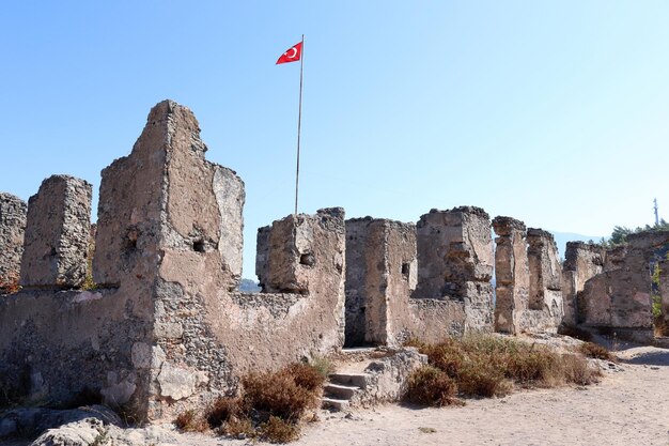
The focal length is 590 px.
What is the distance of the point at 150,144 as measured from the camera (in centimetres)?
809

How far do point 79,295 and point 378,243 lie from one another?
5666 millimetres

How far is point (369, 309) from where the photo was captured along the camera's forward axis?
11523mm

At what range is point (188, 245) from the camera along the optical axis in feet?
26.1

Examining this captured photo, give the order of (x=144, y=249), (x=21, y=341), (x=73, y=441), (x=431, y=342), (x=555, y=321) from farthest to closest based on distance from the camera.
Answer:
(x=555, y=321) > (x=431, y=342) > (x=21, y=341) > (x=144, y=249) > (x=73, y=441)

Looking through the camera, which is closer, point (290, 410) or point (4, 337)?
point (290, 410)

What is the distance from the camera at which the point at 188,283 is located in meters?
7.83

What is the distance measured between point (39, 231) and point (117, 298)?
258cm

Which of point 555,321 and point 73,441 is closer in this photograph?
point 73,441

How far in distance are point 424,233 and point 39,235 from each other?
8817 millimetres

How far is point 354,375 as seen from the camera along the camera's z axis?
9.34 meters

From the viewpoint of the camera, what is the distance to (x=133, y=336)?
7.48 metres

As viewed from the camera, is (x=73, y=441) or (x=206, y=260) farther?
(x=206, y=260)

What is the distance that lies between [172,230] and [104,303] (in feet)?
4.67

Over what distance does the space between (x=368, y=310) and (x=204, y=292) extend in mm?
4354

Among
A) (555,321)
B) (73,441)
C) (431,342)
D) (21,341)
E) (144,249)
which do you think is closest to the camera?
(73,441)

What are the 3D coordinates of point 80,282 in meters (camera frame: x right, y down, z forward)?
(-4.02, 0.95, 9.32)

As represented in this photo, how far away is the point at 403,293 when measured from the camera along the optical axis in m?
11.9

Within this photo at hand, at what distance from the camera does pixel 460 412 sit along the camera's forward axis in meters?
9.09

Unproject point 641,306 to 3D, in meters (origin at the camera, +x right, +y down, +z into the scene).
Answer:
(10.48, 2.84, 20.08)

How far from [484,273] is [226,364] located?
27.9 ft

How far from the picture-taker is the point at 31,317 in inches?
361

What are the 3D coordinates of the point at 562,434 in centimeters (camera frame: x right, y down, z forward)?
(308, 285, 794)
